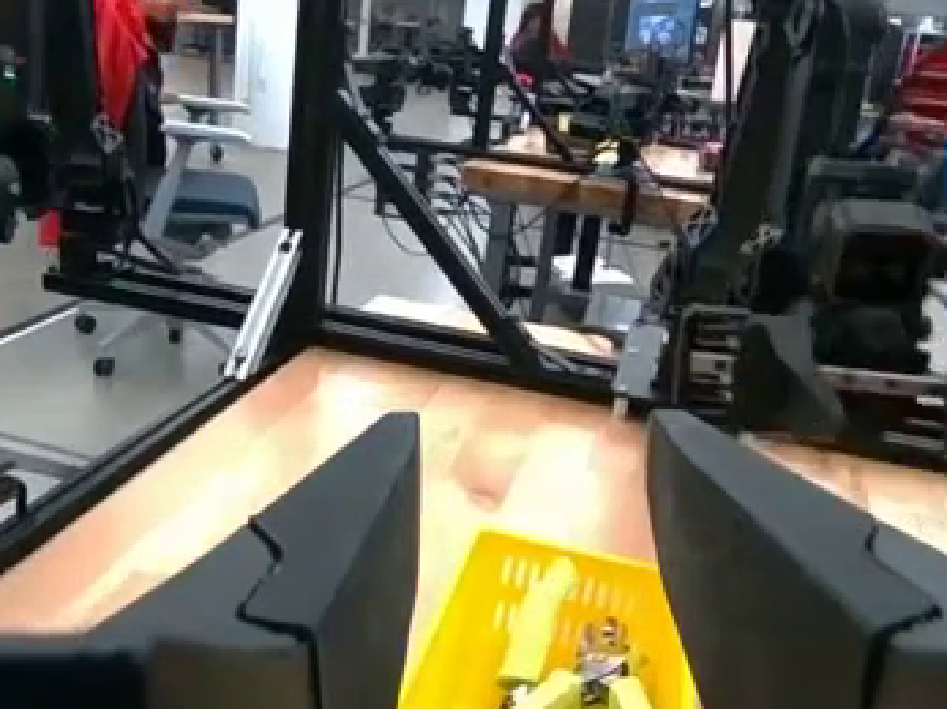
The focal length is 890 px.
My fingers vs the yellow tray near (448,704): how far apart, left to right? Reply in plain English.
Centering the tool tip on the yellow tray calls for a sideways translation of 0.016 metres to the left.
After a 0.3 metres push forward along its pointing axis, is the end effector still shy of the yellow tray? Write 1 for yes and 0 for no.
0
In the gripper's frame of reference, is the yellow tray up or down from the jaws' axis, and how much? Reply in plain English.
In the eye-in-hand camera, the up/down gap between the gripper's aim and the yellow tray is 0.238 metres down.
